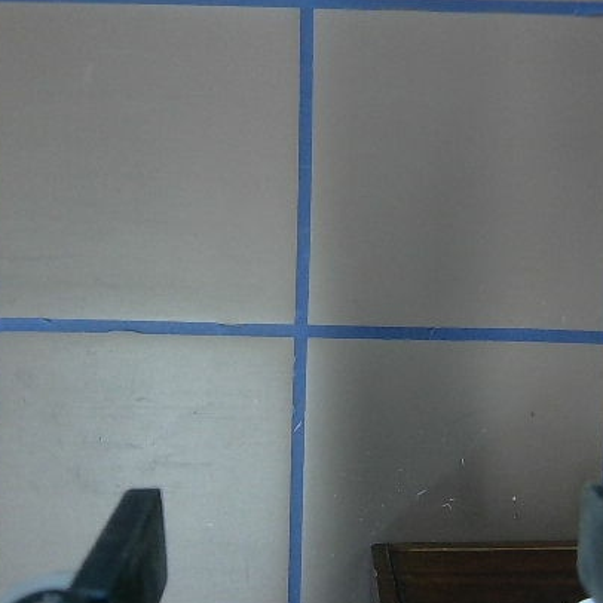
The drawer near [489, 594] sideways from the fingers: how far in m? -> 0.092 to the right
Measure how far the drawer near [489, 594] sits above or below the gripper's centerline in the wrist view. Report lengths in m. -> 0.195 down
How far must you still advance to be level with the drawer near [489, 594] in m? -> 0.264
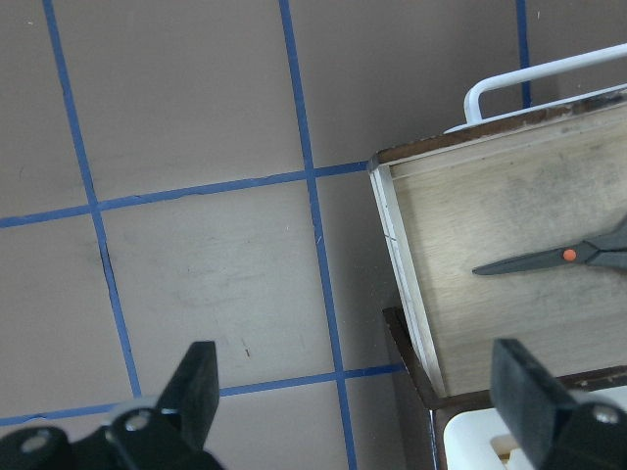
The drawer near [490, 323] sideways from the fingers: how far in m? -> 0.129 to the right
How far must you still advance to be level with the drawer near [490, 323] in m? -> 0.225
